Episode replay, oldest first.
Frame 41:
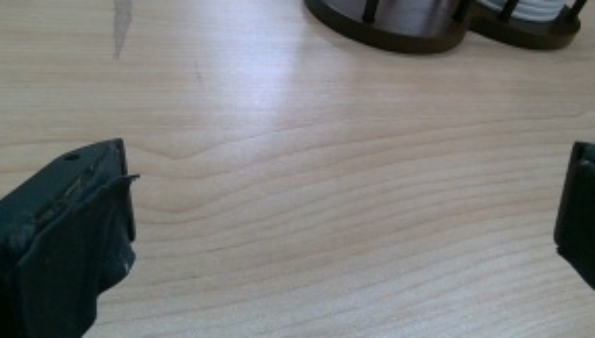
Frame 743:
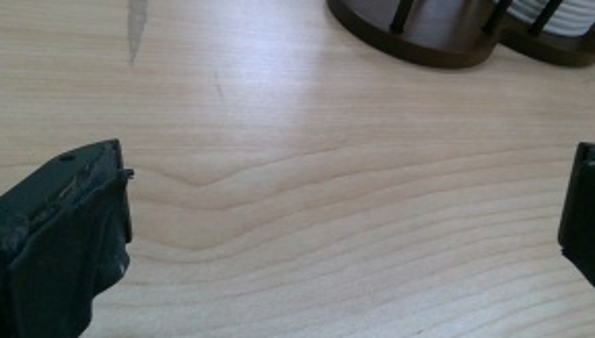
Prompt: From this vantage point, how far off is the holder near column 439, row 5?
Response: Looking through the camera, the holder near column 439, row 5 is about 10.7 in away.

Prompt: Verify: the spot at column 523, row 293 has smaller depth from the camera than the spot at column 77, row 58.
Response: Yes.

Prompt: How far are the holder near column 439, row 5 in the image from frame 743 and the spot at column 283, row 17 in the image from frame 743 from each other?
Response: In the real scene, the holder near column 439, row 5 in the image from frame 743 and the spot at column 283, row 17 in the image from frame 743 are separated by 4.0 in, point to point.

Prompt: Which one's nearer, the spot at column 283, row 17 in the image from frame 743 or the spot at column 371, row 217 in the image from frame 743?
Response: Of the spot at column 283, row 17 in the image from frame 743 and the spot at column 371, row 217 in the image from frame 743, the shallower in depth is the spot at column 371, row 217 in the image from frame 743.

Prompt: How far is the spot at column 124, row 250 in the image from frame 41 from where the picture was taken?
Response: The distance from the camera to the spot at column 124, row 250 in the image from frame 41 is 3.4 in.

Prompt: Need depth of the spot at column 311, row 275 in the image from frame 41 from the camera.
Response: The spot at column 311, row 275 in the image from frame 41 appears at a camera distance of 5.5 in.

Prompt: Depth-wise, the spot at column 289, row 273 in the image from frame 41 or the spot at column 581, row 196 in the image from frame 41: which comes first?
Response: Of the two, the spot at column 289, row 273 in the image from frame 41 and the spot at column 581, row 196 in the image from frame 41, the one nearest the camera is the spot at column 581, row 196 in the image from frame 41.

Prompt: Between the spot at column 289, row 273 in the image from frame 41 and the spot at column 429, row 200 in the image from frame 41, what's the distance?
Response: The Euclidean distance from the spot at column 289, row 273 in the image from frame 41 to the spot at column 429, row 200 in the image from frame 41 measures 2.6 in.

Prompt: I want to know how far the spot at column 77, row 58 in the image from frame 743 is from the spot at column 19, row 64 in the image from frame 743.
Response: From the spot at column 77, row 58 in the image from frame 743 to the spot at column 19, row 64 in the image from frame 743 it is 0.8 in.

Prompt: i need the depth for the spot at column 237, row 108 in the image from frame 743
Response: In camera coordinates, the spot at column 237, row 108 in the image from frame 743 has a depth of 7.2 in.

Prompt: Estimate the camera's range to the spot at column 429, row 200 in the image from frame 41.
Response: The spot at column 429, row 200 in the image from frame 41 has a depth from the camera of 6.8 in.

